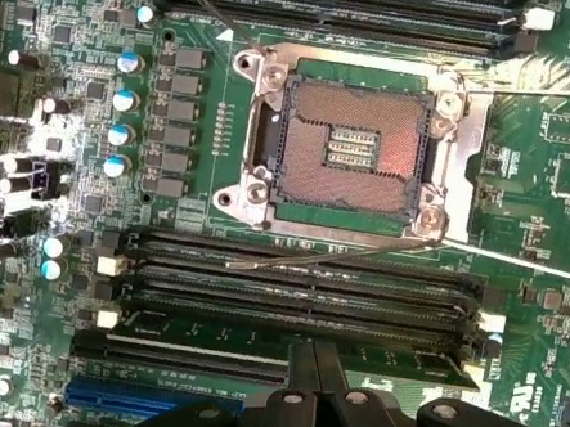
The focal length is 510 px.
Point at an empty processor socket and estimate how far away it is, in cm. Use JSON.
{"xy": [351, 151], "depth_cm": 20.5}
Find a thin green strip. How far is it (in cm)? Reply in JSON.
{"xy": [405, 362], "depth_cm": 19.2}
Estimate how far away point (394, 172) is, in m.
0.204
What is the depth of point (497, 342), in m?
0.191
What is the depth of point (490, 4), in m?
0.198
